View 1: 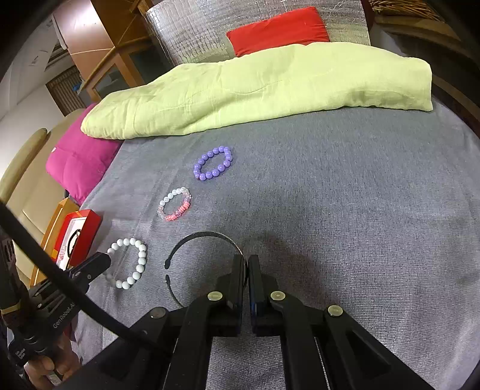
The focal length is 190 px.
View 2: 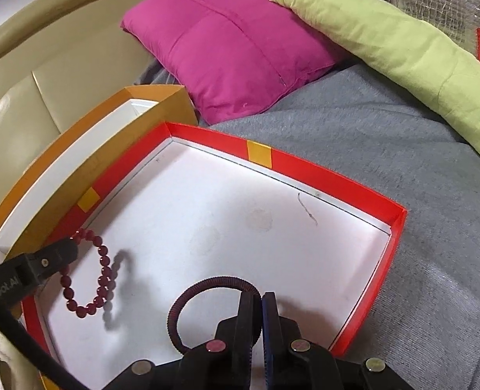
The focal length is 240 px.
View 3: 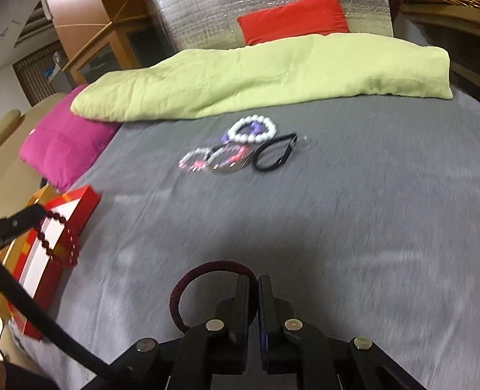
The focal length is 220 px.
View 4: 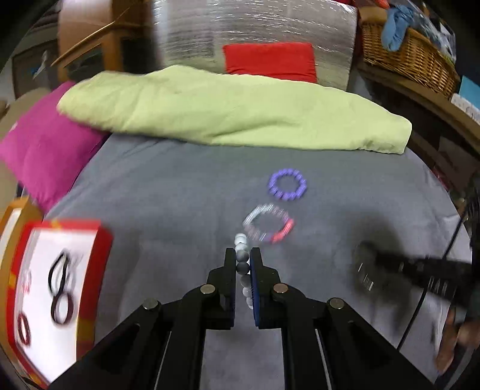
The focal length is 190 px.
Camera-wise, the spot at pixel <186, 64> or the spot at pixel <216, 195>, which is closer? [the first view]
The spot at pixel <216, 195> is closer to the camera.
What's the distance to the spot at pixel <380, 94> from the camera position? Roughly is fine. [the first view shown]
The depth is 19 cm.
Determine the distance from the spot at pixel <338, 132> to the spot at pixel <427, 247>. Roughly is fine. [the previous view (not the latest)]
Close to 18 cm.
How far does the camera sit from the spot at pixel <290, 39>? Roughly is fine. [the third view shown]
It's about 38 cm away.
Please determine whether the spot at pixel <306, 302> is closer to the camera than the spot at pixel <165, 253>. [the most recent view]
yes
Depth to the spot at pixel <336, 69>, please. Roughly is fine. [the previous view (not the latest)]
Looks like 32 cm.
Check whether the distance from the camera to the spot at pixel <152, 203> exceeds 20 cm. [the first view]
yes
